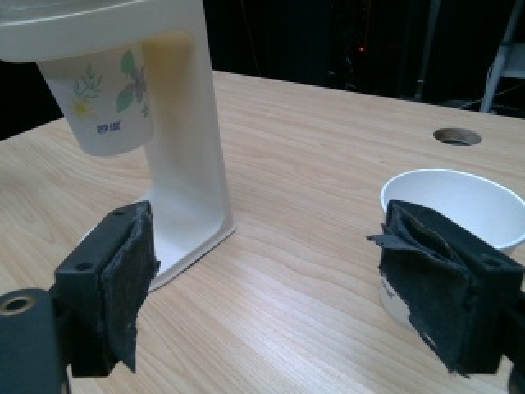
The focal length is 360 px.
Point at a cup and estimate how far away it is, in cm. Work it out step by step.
Pixel: (95, 81)
Edge pixels: (63, 111), (147, 95)
Size in the image = √((147 - 63)² + (111 - 95)²) = 86 px
Real size ≈ 5.2 cm
Distance = focal length · real size / size in the image = 360 · 5.2 / 86 = 21.8 cm
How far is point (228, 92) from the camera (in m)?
0.62
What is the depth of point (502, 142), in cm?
39.3
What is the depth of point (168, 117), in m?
0.28
